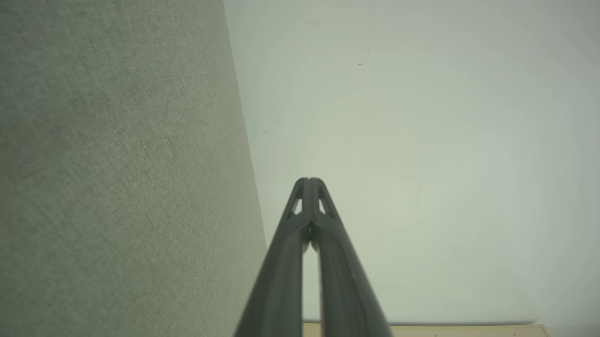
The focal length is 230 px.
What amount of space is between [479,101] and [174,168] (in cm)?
68.3

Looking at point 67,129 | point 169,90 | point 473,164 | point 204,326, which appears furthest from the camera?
point 473,164

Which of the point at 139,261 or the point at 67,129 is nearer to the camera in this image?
the point at 67,129

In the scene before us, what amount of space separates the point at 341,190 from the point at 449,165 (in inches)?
12.56

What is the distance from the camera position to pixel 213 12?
274 millimetres

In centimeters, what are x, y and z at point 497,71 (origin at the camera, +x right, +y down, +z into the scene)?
(45.9, -20.3, 52.7)

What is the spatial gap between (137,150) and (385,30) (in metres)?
0.525

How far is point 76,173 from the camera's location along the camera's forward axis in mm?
116

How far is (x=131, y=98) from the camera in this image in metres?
0.150

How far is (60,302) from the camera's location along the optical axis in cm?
10.9

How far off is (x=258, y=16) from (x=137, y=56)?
40.5 cm

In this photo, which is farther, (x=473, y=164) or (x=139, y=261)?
(x=473, y=164)

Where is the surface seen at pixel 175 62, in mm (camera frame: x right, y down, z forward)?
(-109, -82, 194)

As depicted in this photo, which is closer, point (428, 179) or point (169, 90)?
point (169, 90)

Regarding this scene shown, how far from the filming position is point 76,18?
0.112 meters

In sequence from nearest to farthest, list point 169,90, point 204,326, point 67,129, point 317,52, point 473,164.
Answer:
point 67,129 → point 169,90 → point 204,326 → point 317,52 → point 473,164

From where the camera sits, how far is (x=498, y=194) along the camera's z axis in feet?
2.308

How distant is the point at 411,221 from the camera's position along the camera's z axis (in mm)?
758

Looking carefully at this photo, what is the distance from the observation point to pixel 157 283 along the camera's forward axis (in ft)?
0.590

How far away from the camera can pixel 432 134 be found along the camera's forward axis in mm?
621

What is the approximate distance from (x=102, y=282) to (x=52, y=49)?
133 mm

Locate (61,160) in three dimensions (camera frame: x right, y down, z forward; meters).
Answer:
(-0.121, 0.001, 0.109)

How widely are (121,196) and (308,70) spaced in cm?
48.4
